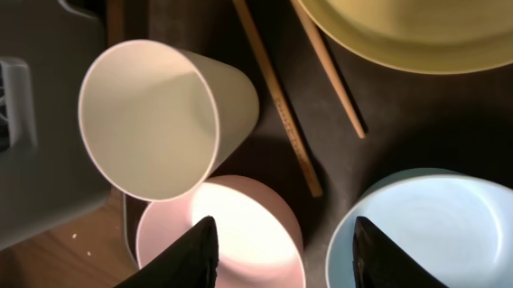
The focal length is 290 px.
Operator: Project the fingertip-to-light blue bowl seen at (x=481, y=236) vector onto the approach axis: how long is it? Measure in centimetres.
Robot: 6.8 centimetres
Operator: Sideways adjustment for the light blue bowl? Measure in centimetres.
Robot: Right: 12.5 centimetres
